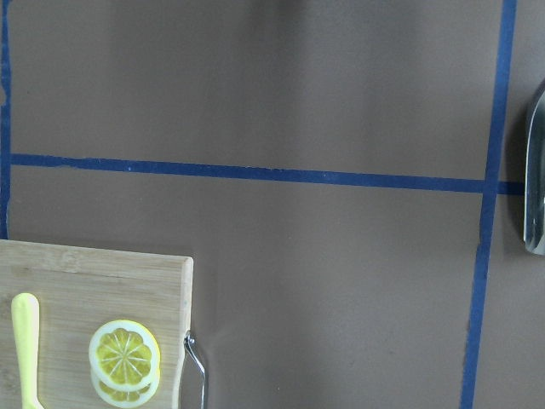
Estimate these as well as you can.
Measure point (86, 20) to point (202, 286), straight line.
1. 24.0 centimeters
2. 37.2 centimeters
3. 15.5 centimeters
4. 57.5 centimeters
1
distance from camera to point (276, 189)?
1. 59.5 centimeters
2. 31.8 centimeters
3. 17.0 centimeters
2
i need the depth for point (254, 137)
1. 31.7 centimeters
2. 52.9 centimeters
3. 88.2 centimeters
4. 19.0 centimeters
1
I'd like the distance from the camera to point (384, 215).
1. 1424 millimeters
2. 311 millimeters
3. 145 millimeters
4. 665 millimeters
2
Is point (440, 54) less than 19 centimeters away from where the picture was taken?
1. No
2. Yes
1
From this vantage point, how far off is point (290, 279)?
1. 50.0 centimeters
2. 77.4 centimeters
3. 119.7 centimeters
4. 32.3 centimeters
4
